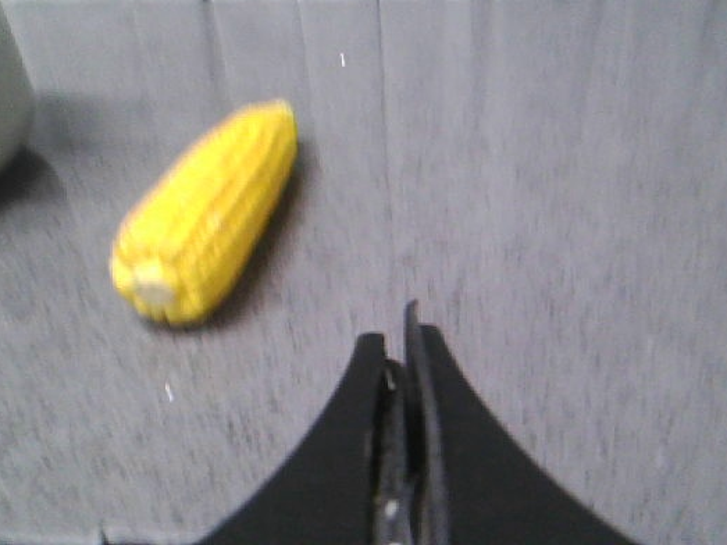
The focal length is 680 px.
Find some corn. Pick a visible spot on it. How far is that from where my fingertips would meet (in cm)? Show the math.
Where the fingertips would meet: at (405, 383), depth ~ 11.7 cm
Corn: at (184, 246), depth ~ 27.6 cm
Ahead = object depth - fingertip depth = 27.6 - 11.7 = 15.9 cm
Right of the fingertips ~ -8.5 cm
Down from the fingertips ~ -1.1 cm
Straight-line distance = sqrt(ahead**2 + right**2 + down**2) = sqrt(15.9**2 + (-8.5)**2 + (-1.1)**2) = 18.1 cm
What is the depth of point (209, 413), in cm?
25.2
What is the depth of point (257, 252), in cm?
34.2
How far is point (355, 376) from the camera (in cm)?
9.6
